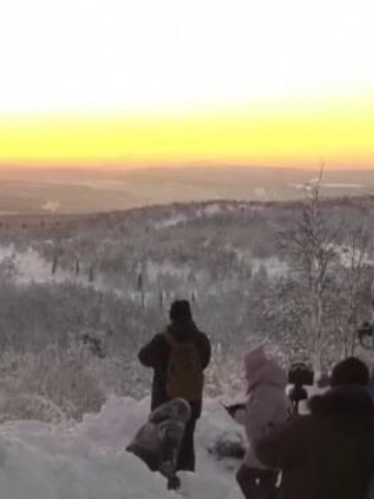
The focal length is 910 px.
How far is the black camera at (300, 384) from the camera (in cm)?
645.1
